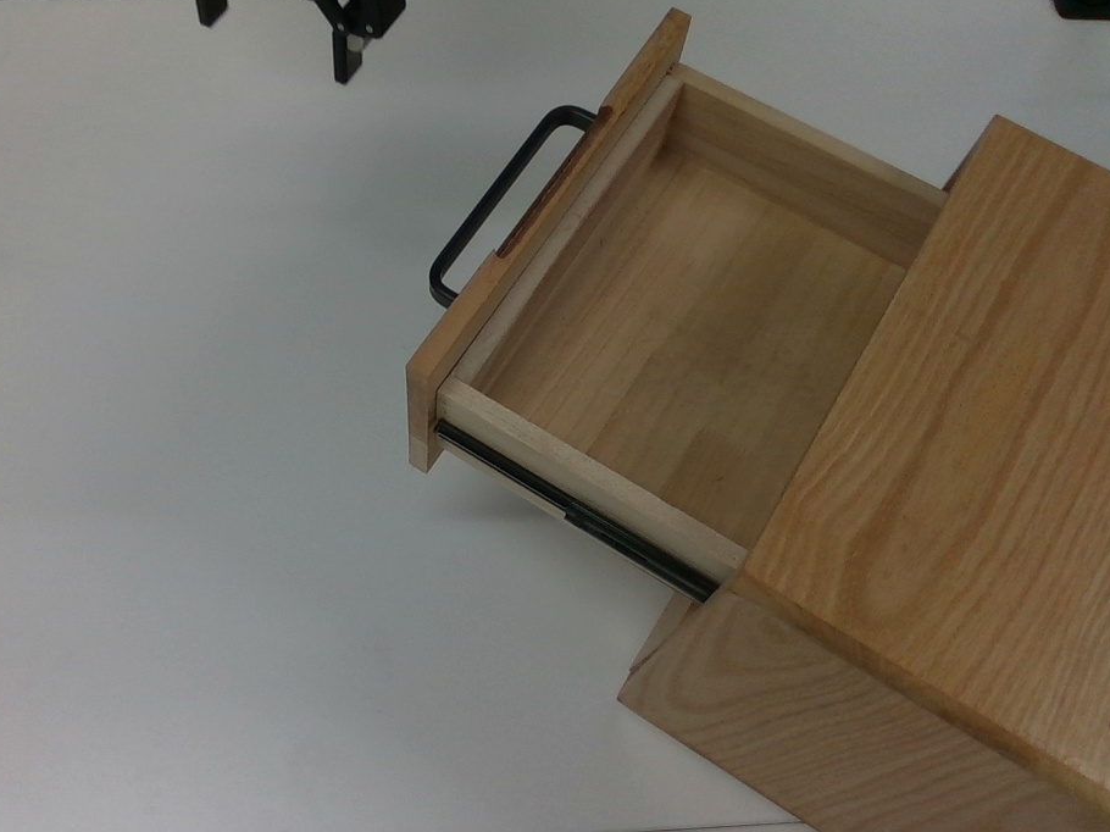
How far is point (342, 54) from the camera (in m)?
0.610
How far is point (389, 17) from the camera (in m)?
0.585
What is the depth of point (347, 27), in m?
0.589
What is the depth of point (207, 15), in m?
0.642
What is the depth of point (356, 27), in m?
0.593
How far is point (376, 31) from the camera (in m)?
0.581
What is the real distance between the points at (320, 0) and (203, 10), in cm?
9.5
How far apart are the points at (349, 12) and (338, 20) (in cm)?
0.7
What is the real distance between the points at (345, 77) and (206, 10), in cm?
9.3
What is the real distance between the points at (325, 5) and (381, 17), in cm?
3.4
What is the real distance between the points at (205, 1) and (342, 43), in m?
0.093
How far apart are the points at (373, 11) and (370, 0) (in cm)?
0.6
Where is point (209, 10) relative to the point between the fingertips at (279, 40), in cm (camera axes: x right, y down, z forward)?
-4.1, -1.7, -0.3
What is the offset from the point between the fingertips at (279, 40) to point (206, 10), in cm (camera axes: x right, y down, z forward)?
-4.2, -1.6, -0.4
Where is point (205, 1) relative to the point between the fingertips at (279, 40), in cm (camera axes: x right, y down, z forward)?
-4.2, -1.9, -1.0
